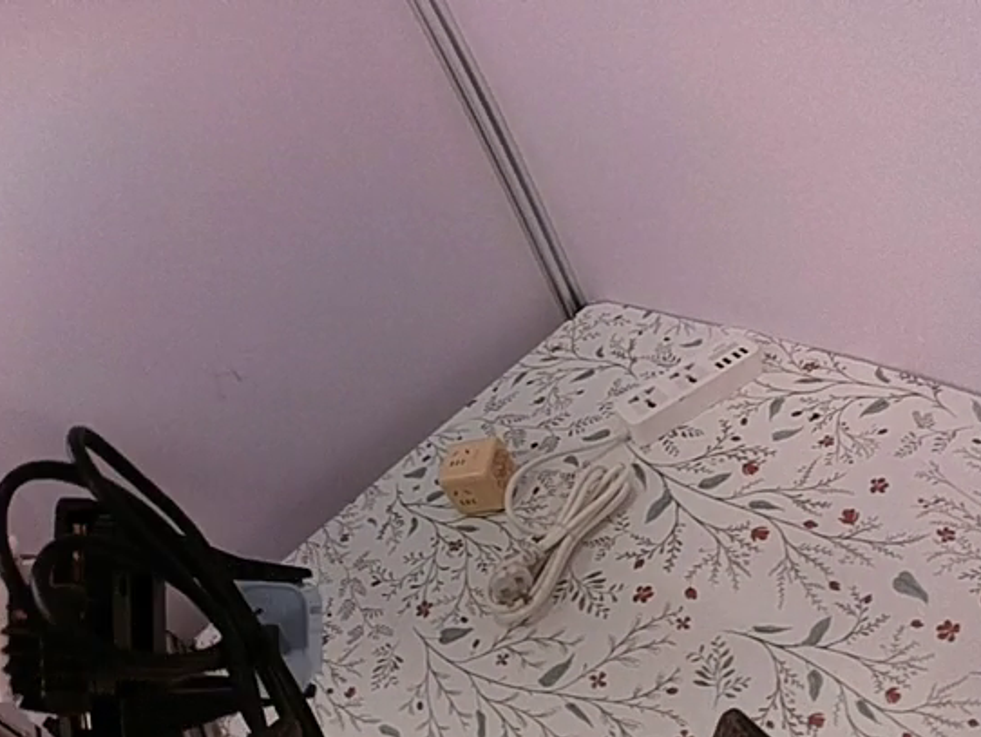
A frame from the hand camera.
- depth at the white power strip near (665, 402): 0.584 m.
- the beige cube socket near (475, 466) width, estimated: 0.070 m.
